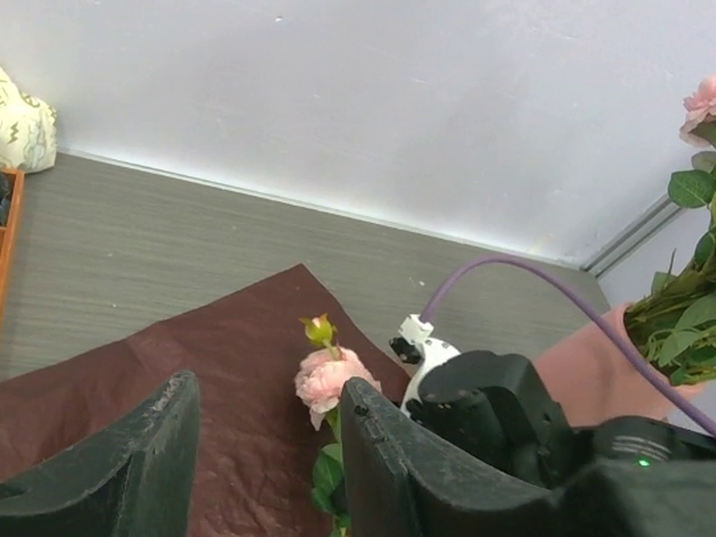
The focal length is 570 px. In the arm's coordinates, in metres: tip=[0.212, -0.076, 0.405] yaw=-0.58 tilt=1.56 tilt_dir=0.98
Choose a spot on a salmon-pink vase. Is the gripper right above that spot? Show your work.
Salmon-pink vase: at (602, 391)
Spot straight below the gripper: below the image
Error right in the image ≈ 0.342 m
Error up in the image ≈ 0.163 m
Image right, in the arm's axes = (cos(yaw), sin(yaw)) = (cos(-0.58), sin(-0.58)) = (0.836, -0.548)
Image up, in the arm's axes = (-sin(yaw), cos(yaw)) = (0.548, 0.836)
Move = error right × image right + error up × image up = 0.342 × (0.836, -0.548) + 0.163 × (0.548, 0.836) = (0.375, -0.051) m
Target = tip + move = (0.212, -0.076) + (0.375, -0.051) = (0.587, -0.127) m
Length of the move = √(0.375² + (-0.051)²) = 0.378 m
Lined up (within 0.02 m)? 0.378 ≥ 0.02, so no
